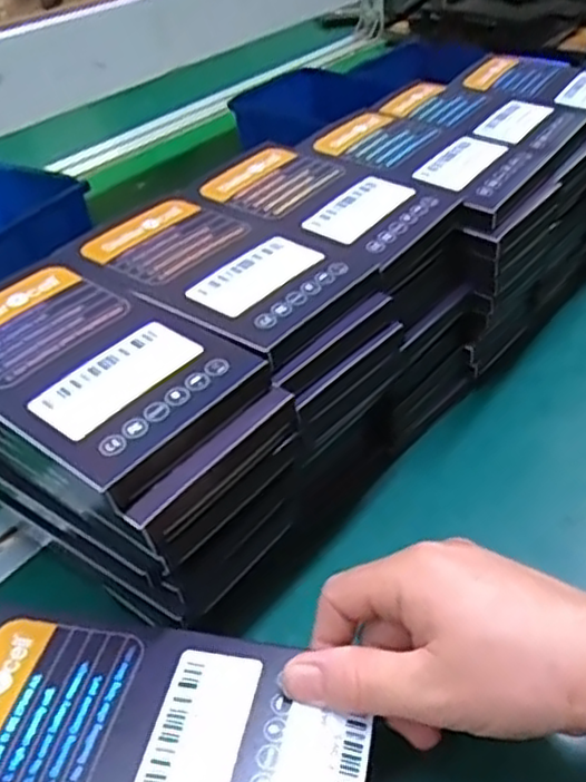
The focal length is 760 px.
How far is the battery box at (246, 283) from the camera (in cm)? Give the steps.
Opposite edges: (80, 242), (377, 288)
True size ≈ 13.7 cm
Size in pixels = √((377 − 80)² + (288 − 242)²) = 301 px
Depth = focal length × true size ÷ size in pixels = 760 × 13.7 ÷ 301 = 34.6 cm
